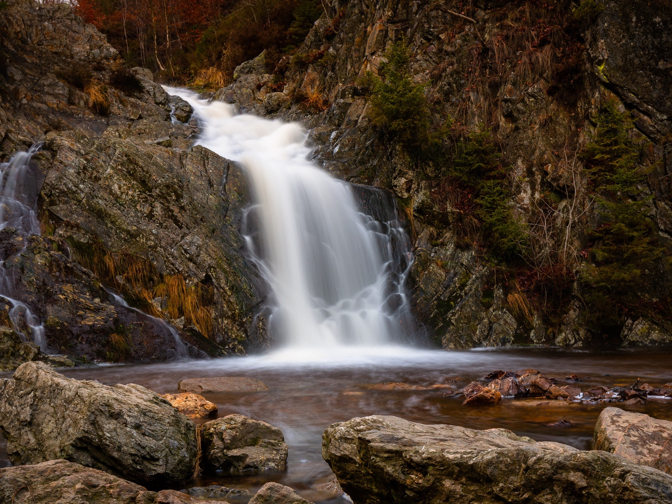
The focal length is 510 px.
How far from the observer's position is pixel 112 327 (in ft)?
29.3

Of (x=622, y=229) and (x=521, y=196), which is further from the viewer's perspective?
(x=521, y=196)

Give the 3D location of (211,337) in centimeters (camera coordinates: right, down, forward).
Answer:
(-231, 159, 962)

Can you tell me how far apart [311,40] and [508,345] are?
15.2 m

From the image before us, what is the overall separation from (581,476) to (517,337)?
9.01 meters

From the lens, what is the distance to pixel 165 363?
8.85 m

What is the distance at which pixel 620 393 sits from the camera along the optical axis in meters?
5.76

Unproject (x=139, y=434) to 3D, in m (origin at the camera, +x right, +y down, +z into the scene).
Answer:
(-1.30, 1.21, 3.44)

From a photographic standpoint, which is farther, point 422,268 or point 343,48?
point 343,48

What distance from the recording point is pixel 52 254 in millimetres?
9461

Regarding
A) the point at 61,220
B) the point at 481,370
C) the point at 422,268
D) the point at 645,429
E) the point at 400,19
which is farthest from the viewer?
the point at 400,19

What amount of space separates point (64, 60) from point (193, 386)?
14841 mm

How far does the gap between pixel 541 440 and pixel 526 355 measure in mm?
5634

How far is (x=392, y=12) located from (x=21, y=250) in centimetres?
1297

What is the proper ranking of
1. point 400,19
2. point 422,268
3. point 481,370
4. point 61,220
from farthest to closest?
1. point 400,19
2. point 422,268
3. point 61,220
4. point 481,370

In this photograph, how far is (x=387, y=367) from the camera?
335 inches

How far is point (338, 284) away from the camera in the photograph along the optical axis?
11.6 meters

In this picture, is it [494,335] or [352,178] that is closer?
[494,335]

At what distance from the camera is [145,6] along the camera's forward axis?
28050 mm

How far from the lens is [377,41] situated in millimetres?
16608

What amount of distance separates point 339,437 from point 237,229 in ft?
27.9

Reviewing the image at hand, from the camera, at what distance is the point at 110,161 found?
421 inches

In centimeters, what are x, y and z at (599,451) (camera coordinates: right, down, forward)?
(131, 100, 251)
